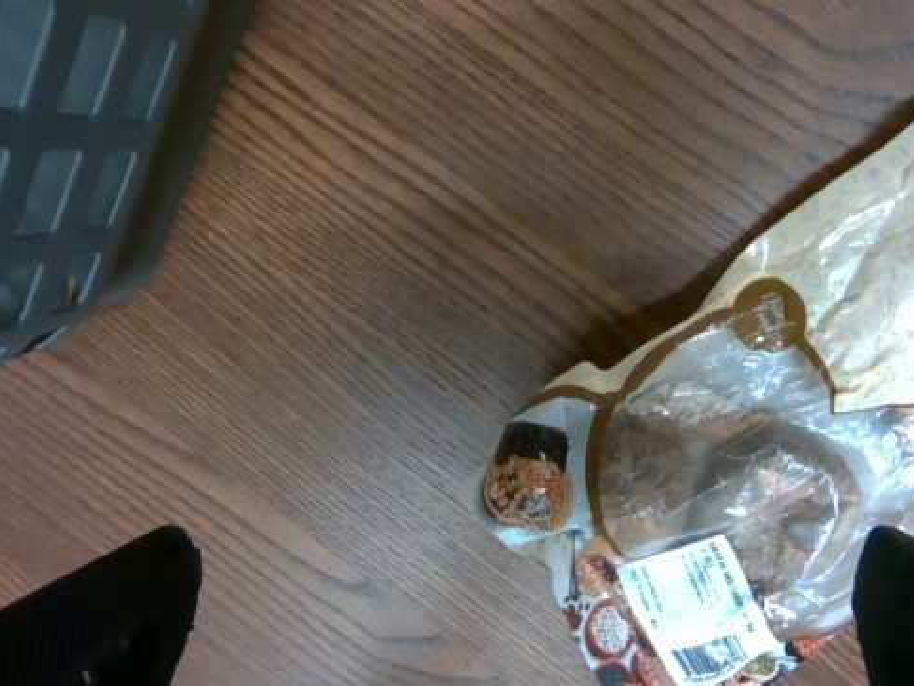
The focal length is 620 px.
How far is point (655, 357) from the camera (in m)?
0.202
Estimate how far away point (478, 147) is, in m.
0.220
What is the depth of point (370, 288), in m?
0.239
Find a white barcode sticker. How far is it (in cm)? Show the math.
Location: (697, 612)
Edge pixels: (647, 636), (746, 587)
Size in pixels = sqrt((746 - 647)^2 + (636 - 587)^2) = 110 px
Real size ≈ 3.8 cm
Depth = focal length * real size / size in pixels = 620 * 3.8 / 110 = 21.4 cm
